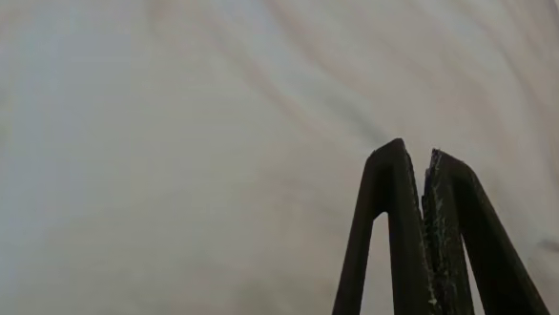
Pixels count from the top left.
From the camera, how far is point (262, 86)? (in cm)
I'd estimate 34.6 cm.

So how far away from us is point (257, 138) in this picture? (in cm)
I'd estimate 32.2 cm.

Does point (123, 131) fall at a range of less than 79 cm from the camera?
Yes.

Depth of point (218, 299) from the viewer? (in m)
0.290 m or so.

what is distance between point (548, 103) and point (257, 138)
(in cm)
About 16.6 cm, straight-line.

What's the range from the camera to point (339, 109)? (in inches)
I'd estimate 12.9 in.

